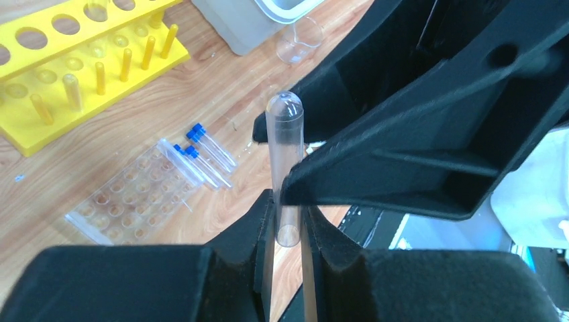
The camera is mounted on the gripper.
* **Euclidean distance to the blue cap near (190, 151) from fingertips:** 28.2 centimeters
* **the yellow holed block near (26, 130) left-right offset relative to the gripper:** 28.0 centimeters to the left
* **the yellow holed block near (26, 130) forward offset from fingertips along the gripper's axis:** 13.5 centimeters
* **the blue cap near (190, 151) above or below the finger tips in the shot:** above
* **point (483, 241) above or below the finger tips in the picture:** below
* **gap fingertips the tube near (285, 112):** 6.9 centimeters
